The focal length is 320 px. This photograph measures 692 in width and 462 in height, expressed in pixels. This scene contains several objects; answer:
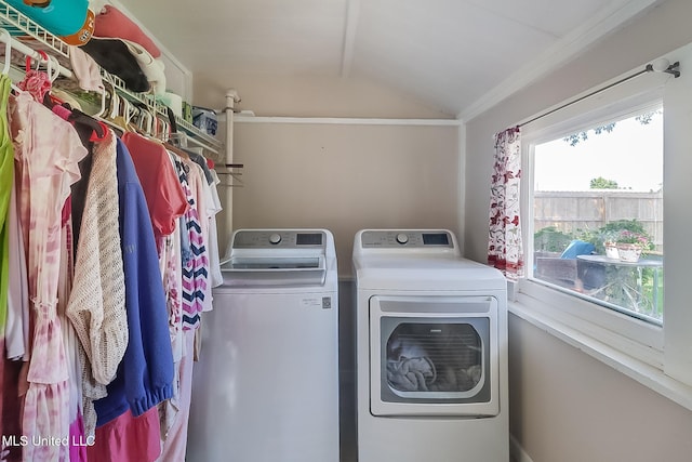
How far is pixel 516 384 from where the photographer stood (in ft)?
5.38

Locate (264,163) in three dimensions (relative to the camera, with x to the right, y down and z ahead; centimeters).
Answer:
(-60, -50, 237)

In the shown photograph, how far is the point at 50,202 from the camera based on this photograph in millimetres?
706

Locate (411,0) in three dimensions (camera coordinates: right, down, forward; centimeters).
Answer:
(29, -101, 140)

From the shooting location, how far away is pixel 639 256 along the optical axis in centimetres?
111

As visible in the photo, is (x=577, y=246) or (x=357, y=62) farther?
(x=357, y=62)

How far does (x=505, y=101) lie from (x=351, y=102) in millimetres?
1064

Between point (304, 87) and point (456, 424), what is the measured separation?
2.31 m

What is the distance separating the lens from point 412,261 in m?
1.84

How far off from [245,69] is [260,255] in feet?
4.57

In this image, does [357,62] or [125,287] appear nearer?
[125,287]

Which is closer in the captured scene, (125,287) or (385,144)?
(125,287)

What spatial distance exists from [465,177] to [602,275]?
1236mm

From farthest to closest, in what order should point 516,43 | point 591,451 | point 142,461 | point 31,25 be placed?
point 516,43
point 591,451
point 142,461
point 31,25

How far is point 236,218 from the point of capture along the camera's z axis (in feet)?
7.80

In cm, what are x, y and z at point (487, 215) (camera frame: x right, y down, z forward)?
(90, -10, 204)

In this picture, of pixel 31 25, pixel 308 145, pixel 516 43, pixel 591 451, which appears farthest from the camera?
pixel 308 145

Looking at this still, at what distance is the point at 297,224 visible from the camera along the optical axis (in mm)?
2383

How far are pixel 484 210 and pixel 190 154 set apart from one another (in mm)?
1744

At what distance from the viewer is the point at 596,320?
1241 mm

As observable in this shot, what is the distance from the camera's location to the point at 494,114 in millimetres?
1933

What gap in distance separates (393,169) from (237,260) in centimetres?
128

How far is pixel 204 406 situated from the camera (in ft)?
4.76
